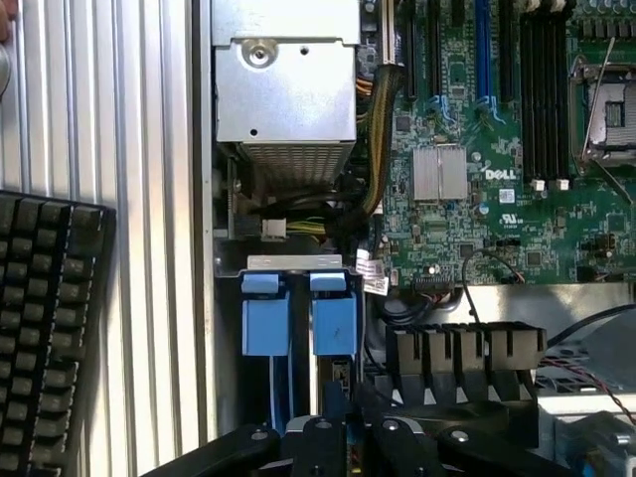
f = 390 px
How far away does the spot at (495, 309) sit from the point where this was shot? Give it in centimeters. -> Measured from the camera, the spot at (495, 309) is 33.8 cm away.
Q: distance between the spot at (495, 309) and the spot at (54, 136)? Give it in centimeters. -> As the crow flies, the spot at (495, 309) to the spot at (54, 136) is 40.9 cm.
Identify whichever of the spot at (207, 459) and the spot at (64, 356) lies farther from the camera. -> In this photo, of the spot at (207, 459) and the spot at (64, 356), the more distant one is the spot at (64, 356).
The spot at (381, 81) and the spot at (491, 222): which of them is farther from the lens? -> Between the spot at (381, 81) and the spot at (491, 222), the object deeper in the scene is the spot at (491, 222).
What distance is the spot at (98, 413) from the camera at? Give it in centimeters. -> The spot at (98, 413) is at a depth of 33.5 cm.
